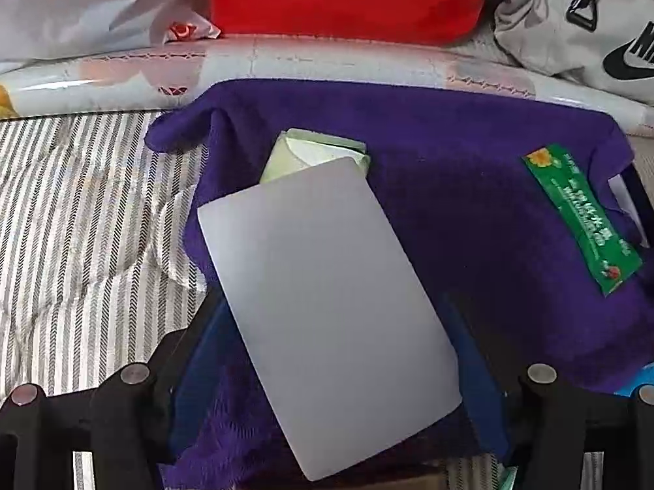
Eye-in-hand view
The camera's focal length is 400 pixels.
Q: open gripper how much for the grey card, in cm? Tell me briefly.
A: That'd be about 5.0 cm.
